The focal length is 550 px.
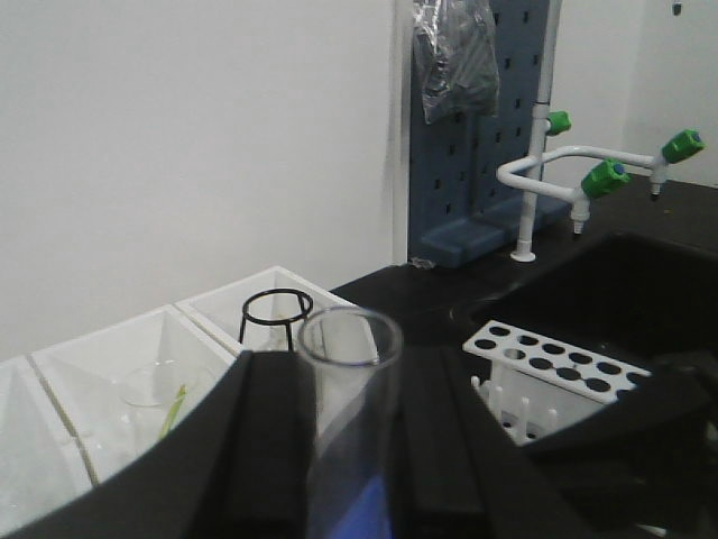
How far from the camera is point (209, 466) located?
75 millimetres

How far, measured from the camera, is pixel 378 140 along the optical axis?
36.30 inches

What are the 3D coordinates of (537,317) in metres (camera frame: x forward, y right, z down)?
(1.009, 0.338, 0.123)

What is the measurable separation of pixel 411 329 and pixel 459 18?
493 mm

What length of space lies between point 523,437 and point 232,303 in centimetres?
38.0

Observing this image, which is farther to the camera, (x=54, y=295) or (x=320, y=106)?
(x=320, y=106)

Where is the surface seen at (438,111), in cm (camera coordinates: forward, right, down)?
(86.0, 13.5, -21.3)

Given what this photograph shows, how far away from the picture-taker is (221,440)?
8.2cm

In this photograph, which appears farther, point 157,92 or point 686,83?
point 686,83

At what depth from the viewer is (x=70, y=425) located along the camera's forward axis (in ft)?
1.59

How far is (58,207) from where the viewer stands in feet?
2.04

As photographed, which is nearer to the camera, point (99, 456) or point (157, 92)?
point (99, 456)

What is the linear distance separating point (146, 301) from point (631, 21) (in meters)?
1.31

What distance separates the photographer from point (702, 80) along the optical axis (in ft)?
4.41

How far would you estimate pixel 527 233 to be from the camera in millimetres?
1017

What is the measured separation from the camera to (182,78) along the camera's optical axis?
26.51 inches

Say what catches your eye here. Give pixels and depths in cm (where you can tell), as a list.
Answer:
- white rack [555, 366]: 57.3 cm
- clear test tube [349, 336]

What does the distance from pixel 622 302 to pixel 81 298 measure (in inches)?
39.34
